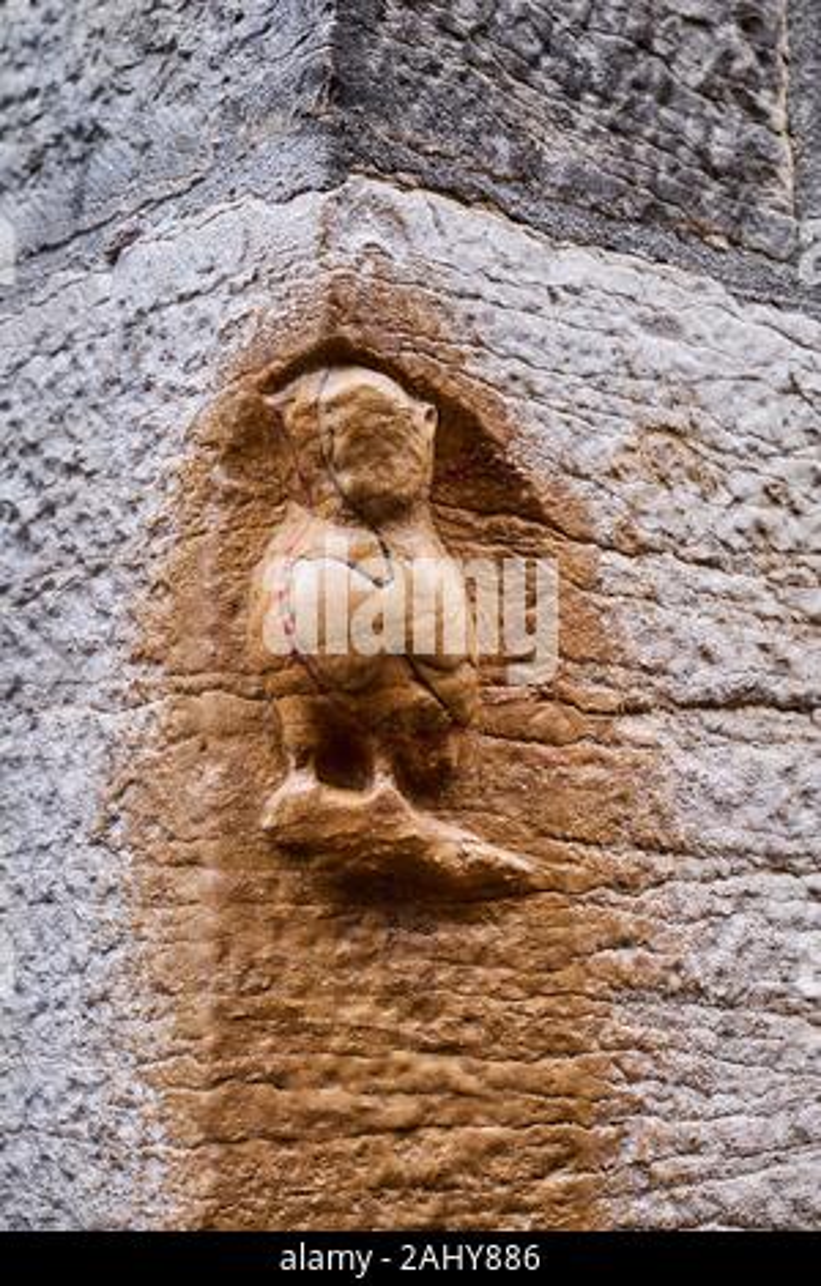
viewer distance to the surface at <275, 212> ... 1.65 m
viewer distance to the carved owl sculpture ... 1.59 m
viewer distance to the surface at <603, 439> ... 1.71 m
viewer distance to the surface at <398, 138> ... 1.67 m
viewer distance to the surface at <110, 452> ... 1.70 m
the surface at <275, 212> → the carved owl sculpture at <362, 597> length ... 0.23 m
